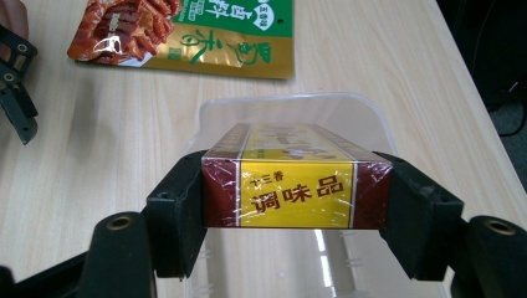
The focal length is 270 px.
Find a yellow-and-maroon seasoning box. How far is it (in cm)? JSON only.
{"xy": [291, 176], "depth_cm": 8.1}
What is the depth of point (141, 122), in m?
0.260
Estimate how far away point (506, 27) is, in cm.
106.1
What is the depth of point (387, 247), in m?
0.194
